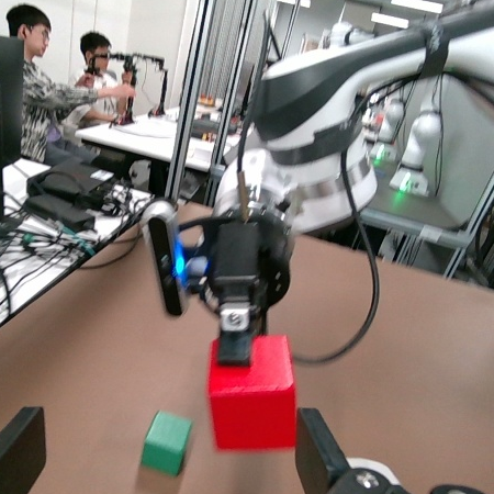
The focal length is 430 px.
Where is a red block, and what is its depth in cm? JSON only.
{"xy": [251, 406], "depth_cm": 31.1}
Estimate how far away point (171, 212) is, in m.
0.418
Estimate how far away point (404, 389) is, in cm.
77.0
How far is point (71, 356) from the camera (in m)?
0.669
